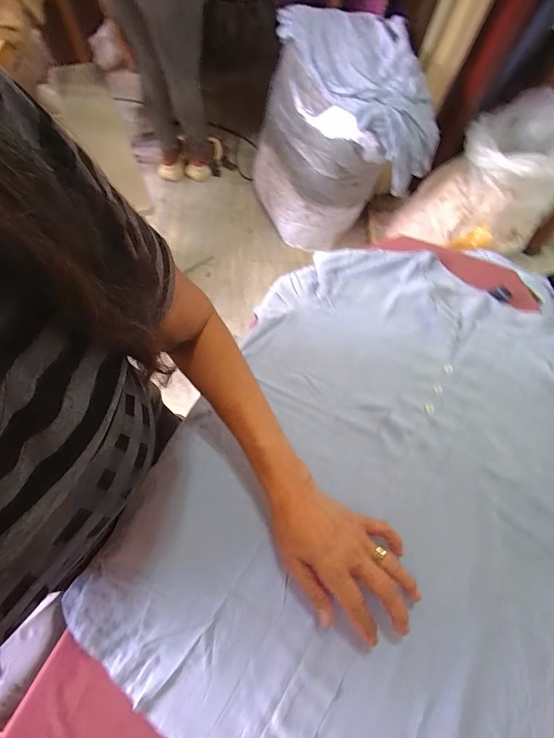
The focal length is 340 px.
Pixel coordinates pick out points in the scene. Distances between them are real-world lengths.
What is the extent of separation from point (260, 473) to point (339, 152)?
4.118 feet

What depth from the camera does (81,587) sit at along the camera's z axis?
364mm

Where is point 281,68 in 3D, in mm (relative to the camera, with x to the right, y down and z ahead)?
(15, -1061, 1225)

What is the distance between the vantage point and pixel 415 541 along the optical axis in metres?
0.381

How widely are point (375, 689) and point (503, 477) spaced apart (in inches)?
10.11

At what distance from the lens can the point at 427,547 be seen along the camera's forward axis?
37.8 centimetres

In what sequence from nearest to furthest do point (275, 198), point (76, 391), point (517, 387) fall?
point (76, 391) → point (517, 387) → point (275, 198)

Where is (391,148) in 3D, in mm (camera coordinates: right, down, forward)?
(387, -748, 1176)

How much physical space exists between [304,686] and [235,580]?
111 millimetres

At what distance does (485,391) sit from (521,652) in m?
0.274

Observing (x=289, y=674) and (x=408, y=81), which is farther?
(x=408, y=81)

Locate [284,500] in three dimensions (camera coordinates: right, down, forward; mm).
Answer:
(8, 129, 332)

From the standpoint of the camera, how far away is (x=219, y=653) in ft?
1.092

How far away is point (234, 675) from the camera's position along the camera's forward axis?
0.325 meters

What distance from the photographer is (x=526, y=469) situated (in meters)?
0.401

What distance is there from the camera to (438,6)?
1.396 metres

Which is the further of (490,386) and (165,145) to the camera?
(165,145)

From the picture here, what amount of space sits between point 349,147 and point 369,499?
47.73 inches

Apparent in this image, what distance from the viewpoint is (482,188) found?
4.104 ft

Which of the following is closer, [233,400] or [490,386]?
[233,400]

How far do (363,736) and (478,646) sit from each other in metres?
0.139

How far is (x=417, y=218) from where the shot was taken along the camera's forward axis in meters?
1.502

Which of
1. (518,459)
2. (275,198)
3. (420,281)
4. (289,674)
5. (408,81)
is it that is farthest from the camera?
(275,198)
